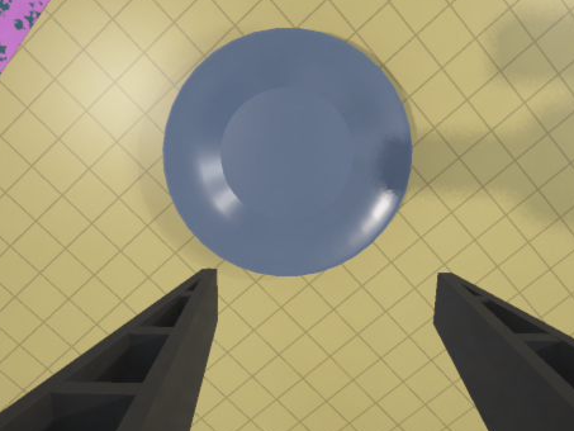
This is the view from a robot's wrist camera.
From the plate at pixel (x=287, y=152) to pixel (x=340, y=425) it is 8.3in.
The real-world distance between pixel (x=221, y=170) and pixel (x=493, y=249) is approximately 7.6in.
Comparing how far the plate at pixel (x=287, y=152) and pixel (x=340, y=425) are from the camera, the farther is pixel (x=340, y=425).
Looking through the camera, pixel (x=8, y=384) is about 14.6in away.
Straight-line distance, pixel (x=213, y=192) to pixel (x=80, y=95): 4.0in.
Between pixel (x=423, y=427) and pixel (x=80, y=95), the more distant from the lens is pixel (x=423, y=427).
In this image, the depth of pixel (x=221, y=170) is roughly 13.0in.
